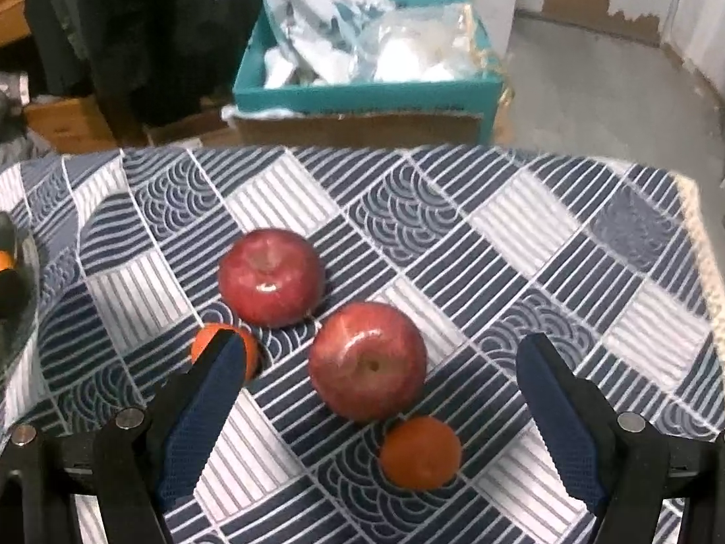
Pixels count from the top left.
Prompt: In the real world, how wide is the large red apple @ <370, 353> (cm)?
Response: 6.9 cm

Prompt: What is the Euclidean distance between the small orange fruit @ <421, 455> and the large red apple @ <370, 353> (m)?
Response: 0.067 m

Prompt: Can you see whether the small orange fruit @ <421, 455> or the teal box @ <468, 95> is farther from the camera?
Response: the teal box

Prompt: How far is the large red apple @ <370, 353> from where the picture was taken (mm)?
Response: 222 mm

